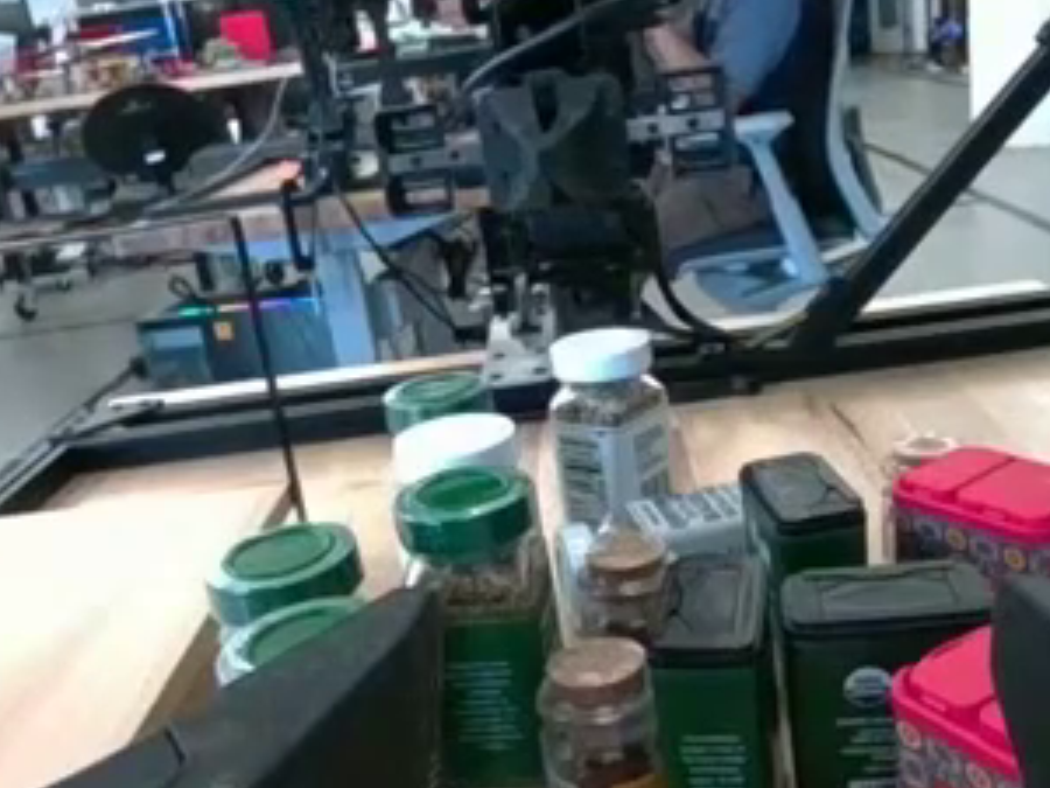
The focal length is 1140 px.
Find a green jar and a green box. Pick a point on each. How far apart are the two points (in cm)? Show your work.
Green jar: at (299, 565), depth ≈ 32.4 cm
Green box: at (866, 618), depth ≈ 31.0 cm
Gap in the image plane ≈ 15.9 cm
Depth gap = 32.4 - 31.0 = 1.4 cm
Distance = √(gap in the image plane² + depth gap²) = √(15.9² + 1.4²) = 16.0 cm
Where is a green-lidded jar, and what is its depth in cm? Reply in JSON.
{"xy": [467, 509], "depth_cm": 35.4}
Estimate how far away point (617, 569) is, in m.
0.408
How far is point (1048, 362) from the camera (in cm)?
73.6
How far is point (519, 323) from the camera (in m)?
0.836
